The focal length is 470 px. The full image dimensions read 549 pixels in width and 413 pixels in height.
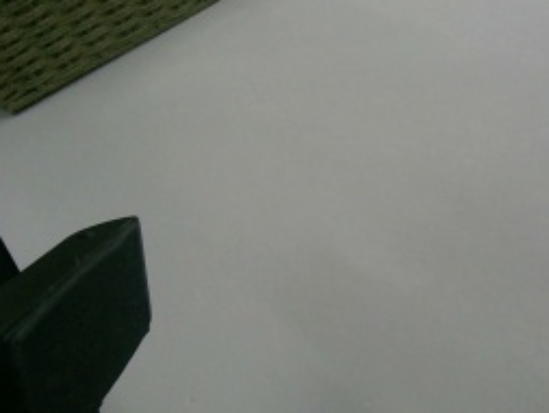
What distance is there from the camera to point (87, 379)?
0.245 feet

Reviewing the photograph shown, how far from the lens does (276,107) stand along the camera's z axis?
331 mm

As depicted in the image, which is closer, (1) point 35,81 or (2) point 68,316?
(2) point 68,316

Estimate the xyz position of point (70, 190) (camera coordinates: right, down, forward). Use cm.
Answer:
(-13.2, -1.1, 32.6)

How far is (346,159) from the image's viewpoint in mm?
285

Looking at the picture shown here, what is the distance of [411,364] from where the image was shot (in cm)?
20.2

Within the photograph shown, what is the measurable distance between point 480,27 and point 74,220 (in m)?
0.311

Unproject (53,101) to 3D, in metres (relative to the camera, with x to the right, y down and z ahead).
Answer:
(-0.174, -0.084, 0.397)

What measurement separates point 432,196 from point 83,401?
217 millimetres

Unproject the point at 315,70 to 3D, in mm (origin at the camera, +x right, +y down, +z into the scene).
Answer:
(31, -100, 346)

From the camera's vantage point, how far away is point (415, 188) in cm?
25.9

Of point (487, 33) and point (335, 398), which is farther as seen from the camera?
point (487, 33)

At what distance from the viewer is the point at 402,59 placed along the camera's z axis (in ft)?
1.089

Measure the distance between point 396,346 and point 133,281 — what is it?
15.1 cm

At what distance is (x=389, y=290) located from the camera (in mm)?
226

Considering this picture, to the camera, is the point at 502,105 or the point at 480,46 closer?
the point at 502,105

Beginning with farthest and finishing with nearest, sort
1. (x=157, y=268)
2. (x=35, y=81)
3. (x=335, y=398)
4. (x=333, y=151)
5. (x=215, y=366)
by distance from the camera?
(x=35, y=81) > (x=333, y=151) > (x=157, y=268) > (x=215, y=366) > (x=335, y=398)

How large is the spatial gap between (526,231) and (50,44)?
0.366 m

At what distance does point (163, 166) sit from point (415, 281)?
18.1 centimetres

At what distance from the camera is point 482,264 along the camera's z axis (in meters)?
0.221

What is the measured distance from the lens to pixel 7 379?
0.197 feet

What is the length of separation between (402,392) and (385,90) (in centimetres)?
20.0

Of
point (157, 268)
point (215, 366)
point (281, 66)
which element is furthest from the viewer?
point (281, 66)
